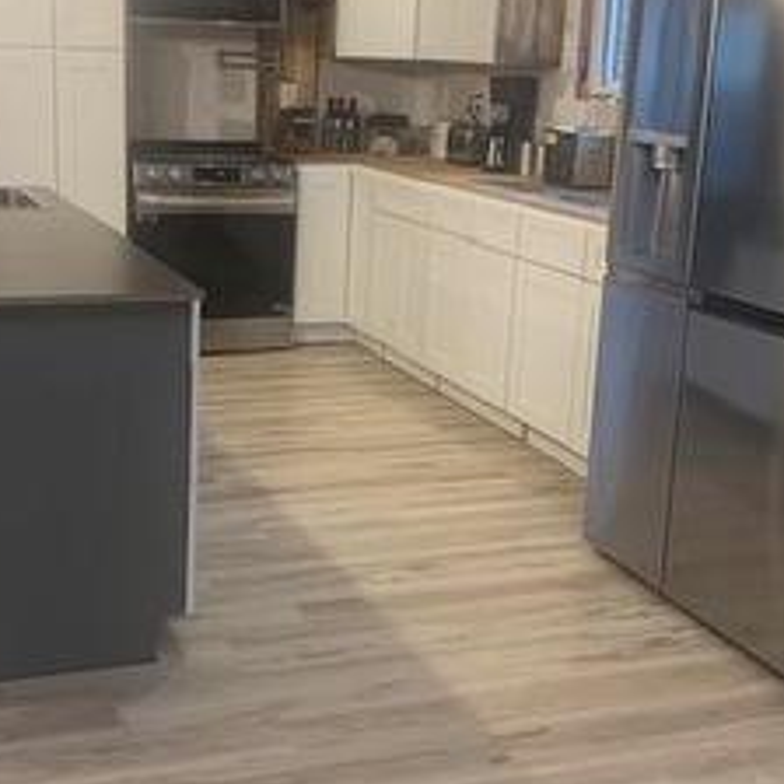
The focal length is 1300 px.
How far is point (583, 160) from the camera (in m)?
5.06
